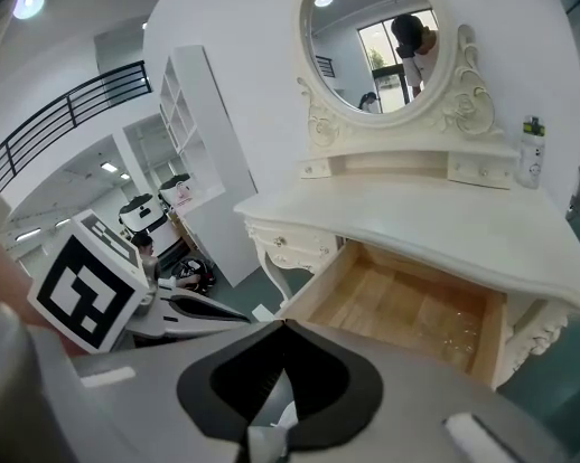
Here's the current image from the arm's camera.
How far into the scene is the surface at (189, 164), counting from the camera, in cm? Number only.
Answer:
159.8
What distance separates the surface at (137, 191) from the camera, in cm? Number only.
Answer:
253.1
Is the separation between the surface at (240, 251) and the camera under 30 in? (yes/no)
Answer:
no
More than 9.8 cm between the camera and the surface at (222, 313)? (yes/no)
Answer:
yes
